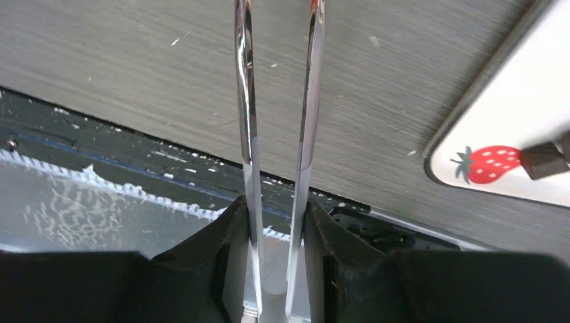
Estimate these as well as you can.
> Looking at this photo, what's the depth of the spot at (x=163, y=182), in mm? A rough figure will do.
About 362 mm.
> what is distance of the spot at (x=548, y=60) to the camera
I need it in mm. A rough figure will do.
Somewhere near 200 mm.
> How far off is the spot at (x=345, y=110) from whoever took this picture, in mm? A rough figure will do.
Somewhere near 255 mm.
> What depth would a depth sensor at the camera report for the spot at (x=231, y=307), in mm? A rough figure will do.
It's about 79 mm away.
> how far away is the spot at (x=93, y=41) from the camera in this shot
I need it in mm. A rough figure will do.
Around 230 mm.
> Tell me the distance from the viewpoint to the spot at (x=181, y=210). I need it in mm. A rough figure will do.
Roughly 410 mm from the viewpoint.
